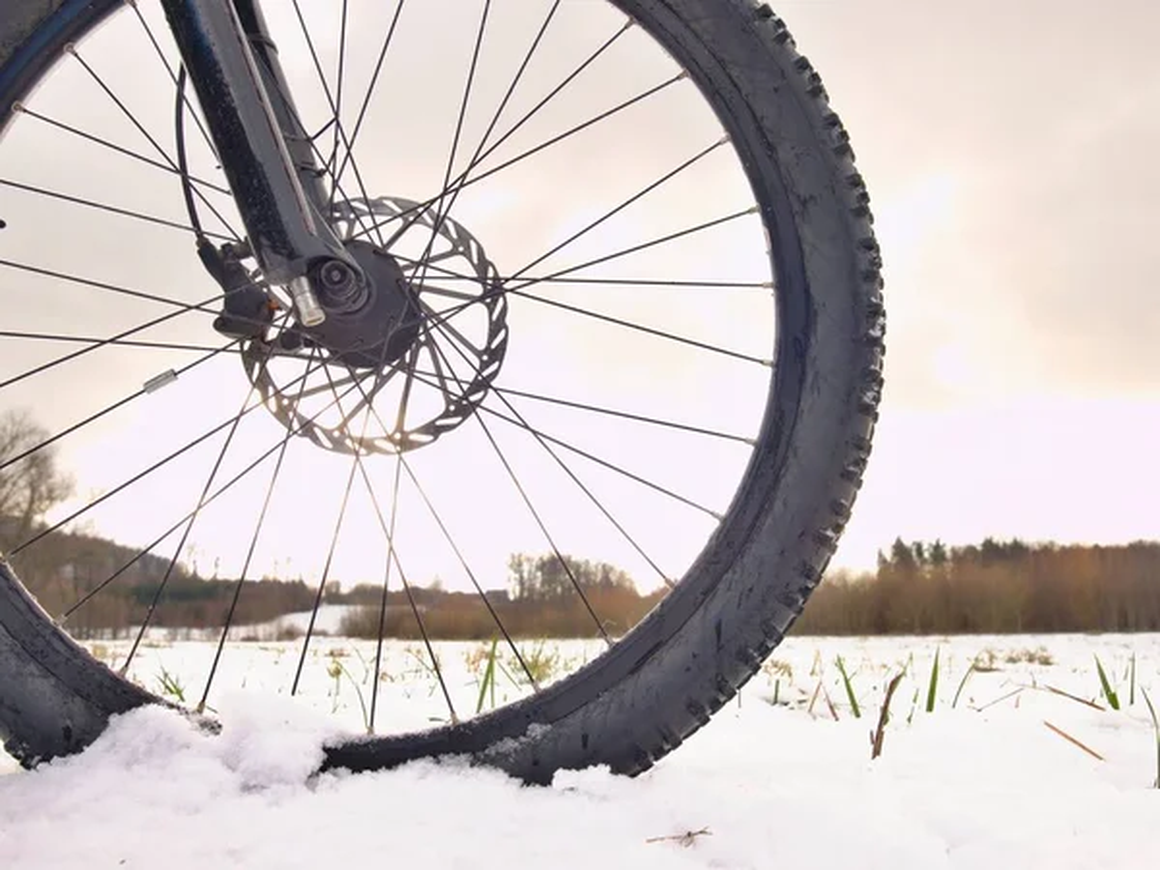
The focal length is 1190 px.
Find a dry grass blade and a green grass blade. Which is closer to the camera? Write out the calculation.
Dry grass blade: at (884, 718), depth: about 88.8 cm
Green grass blade: at (488, 681), depth: about 122.1 cm
Comparison: 88.8 < 122.1
Answer: dry grass blade
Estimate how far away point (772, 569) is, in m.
0.805
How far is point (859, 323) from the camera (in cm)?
82.1
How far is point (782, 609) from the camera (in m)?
0.799
